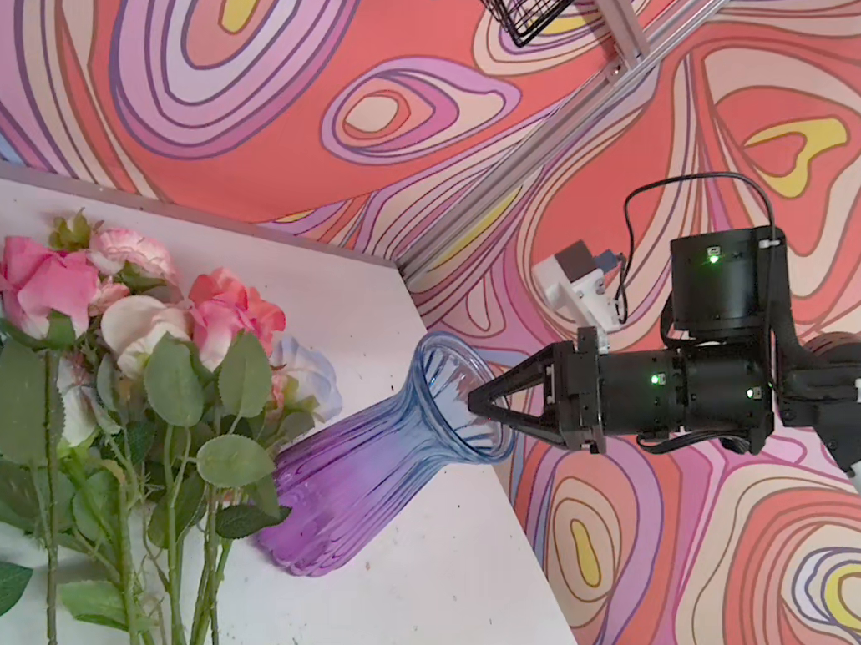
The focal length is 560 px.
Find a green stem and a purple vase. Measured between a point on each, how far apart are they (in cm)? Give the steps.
Green stem: pixel (49, 357), depth ≈ 35.0 cm
Purple vase: pixel (350, 476), depth ≈ 44.6 cm
Offset across the image ≈ 18.7 cm
Depth offset = 44.6 - 35.0 = 9.6 cm
Distance = √(offset across the image² + depth offset²) = √(18.7² + 9.6²) = 21.0 cm
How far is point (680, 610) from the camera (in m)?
0.77
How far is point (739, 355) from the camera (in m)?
0.37
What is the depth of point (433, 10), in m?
0.57
